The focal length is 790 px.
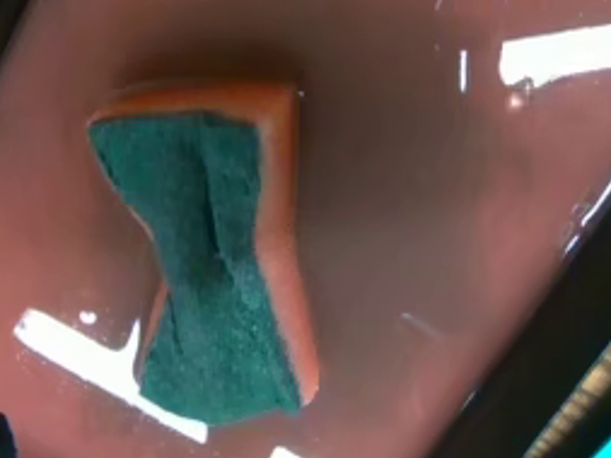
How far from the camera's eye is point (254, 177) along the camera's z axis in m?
0.205

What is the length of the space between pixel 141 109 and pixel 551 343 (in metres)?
0.133

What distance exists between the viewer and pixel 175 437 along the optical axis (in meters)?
0.267

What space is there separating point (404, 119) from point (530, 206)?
46mm

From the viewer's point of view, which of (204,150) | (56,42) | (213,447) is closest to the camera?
(204,150)

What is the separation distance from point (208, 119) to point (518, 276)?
105 millimetres

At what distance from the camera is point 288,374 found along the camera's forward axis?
22.9 centimetres

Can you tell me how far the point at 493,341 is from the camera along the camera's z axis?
24.6 centimetres

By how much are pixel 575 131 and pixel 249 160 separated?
9.5cm

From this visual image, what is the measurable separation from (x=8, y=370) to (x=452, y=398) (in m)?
0.141

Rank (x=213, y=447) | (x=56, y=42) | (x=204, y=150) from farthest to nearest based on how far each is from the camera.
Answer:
(x=213, y=447) → (x=56, y=42) → (x=204, y=150)

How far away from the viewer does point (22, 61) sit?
0.228 meters

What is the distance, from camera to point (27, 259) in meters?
0.249

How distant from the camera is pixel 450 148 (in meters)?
0.226

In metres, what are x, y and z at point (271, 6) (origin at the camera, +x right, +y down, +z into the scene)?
(-0.009, -0.062, 0.217)

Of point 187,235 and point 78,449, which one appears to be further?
point 78,449

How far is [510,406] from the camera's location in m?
0.234

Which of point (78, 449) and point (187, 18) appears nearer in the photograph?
point (187, 18)

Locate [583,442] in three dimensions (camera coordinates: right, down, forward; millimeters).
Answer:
(93, 72, 257)

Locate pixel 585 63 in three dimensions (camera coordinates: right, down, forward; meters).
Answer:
(0.080, -0.047, 0.214)

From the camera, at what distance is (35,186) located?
241 mm

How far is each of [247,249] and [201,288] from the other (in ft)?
0.056
